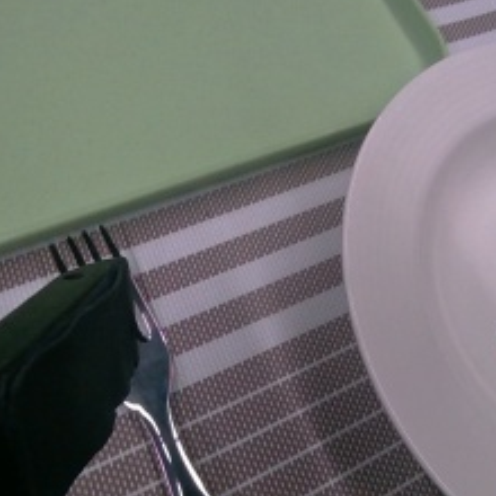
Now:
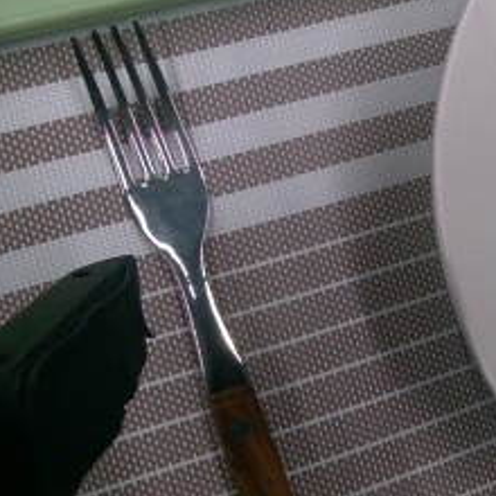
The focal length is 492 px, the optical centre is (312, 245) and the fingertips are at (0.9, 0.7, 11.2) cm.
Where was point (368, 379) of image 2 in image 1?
out of view
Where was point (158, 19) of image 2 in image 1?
[118, 220]
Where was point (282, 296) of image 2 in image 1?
[245, 434]
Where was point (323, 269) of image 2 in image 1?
[278, 404]
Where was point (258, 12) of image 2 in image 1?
[198, 204]
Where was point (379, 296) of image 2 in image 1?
[331, 420]
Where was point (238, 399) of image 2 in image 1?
out of view
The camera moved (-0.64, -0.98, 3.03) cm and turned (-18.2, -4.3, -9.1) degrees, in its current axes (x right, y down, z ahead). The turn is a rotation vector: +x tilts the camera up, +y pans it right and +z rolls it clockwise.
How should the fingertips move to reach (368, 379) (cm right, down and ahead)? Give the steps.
In image 1: out of view, so can't triangulate
Estimated depth ≈ 15.4 cm
Right of the camera = (x - centre x) * depth / focal length = (368 - 312) * 15.4 / 492 = 1.8 cm
Down from the camera = (y - centre y) * depth / focal length = (379 - 245) * 15.4 / 492 = 4.2 cm
From the fingertips = (right, down, depth) - fingertips = (1.8, 4.2, 15.4) - (0.9, 0.7, 11.2) = (0.9, 3.5, 4.2) cm
Would closing now pinch that exact spot? no
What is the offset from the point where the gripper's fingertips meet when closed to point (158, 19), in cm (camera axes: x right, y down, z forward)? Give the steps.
In image 1: (118, 220)
Lens distortion: small, but the shift is too small to rely on once the turn is undone
Estimated depth ≈ 15.1 cm
Right of the camera = (x - centre x) * depth / focal length = (158 - 312) * 15.1 / 492 = -4.7 cm
Down from the camera = (y - centre y) * depth / focal length = (19 - 245) * 15.1 / 492 = -6.9 cm
From the fingertips = (right, down, depth) - fingertips = (-4.7, -6.9, 15.1) - (0.9, 0.7, 11.2) = (-5.6, -7.6, 3.9) cm
Would closing now pinch that exact spot? no
